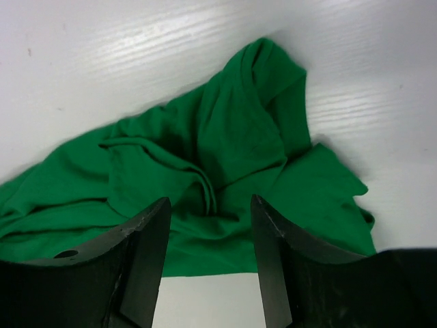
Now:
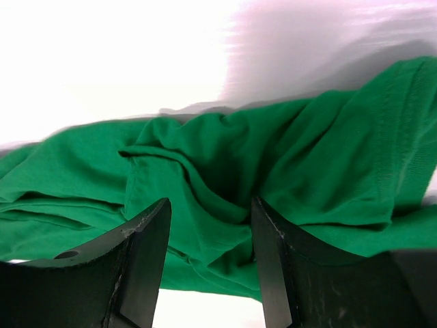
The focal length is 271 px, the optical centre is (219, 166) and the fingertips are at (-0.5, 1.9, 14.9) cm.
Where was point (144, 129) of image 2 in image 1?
[114, 127]
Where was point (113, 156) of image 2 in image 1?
[97, 156]
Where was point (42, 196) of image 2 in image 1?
[49, 206]
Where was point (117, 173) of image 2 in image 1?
[102, 171]
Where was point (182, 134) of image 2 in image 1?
[139, 124]
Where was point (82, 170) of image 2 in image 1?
[77, 172]
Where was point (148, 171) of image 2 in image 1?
[121, 160]
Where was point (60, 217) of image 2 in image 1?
[64, 221]
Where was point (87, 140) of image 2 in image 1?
[77, 147]
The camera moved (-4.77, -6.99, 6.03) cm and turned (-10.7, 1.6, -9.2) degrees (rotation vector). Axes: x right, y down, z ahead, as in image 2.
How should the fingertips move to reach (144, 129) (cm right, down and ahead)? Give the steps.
Match in image 1: (114, 127)
Lens distortion: small
Without the rotation = (114, 127) rotated by (10.7, -1.6, 9.2) degrees = (112, 54)
Parallax in y = 54 − 129 = -75 px
Pixels from centre = 54 − 166 = -112 px
Depth = (focal length × move down − pixels from centre × move ahead) ÷ parallax = (271 × (-6.99) − (-112) × 6.03) ÷ (-75) = (-1894.29 − (-675.36)) ÷ (-75) = -1218.93 ÷ (-75) = 16.3 cm
Right of the camera = (x − centre x) × depth ÷ focal length = (144 − 219) × 16.3 ÷ 271 = -4.5 cm
Down from the camera = (y − centre y) × depth ÷ focal length = (129 − 166) × 16.3 ÷ 271 = -2.2 cm
From the fingertips = (right, down, depth) − fingertips = (-4.5, -2.2, 16.3) − (-0.5, 1.9, 14.9) = (-4.0, -4.1, 1.4) cm
Would closing now pinch that exact spot? no
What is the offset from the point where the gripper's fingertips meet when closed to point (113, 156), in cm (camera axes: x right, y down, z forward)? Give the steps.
Match in image 1: (97, 156)
Lens distortion: small
Without the rotation = (97, 156) rotated by (10.7, -1.6, 9.2) degrees = (91, 83)
Parallax in y = 83 − 156 = -73 px
Pixels from centre = 83 − 166 = -83 px
Depth = (focal length × move down − pixels from centre × move ahead) ÷ parallax = (271 × (-6.99) − (-83) × 6.03) ÷ (-73) = (-1894.29 − (-500.49)) ÷ (-73) = -1393.8 ÷ (-73) = 19.1 cm
Right of the camera = (x − centre x) × depth ÷ focal length = (113 − 219) × 19.1 ÷ 271 = -7.5 cm
Down from the camera = (y − centre y) × depth ÷ focal length = (156 − 166) × 19.1 ÷ 271 = -0.7 cm
From the fingertips = (right, down, depth) − fingertips = (-7.5, -0.7, 19.1) − (-0.5, 1.9, 14.9) = (-7.0, -2.6, 4.2) cm
Would closing now pinch that exact spot? no
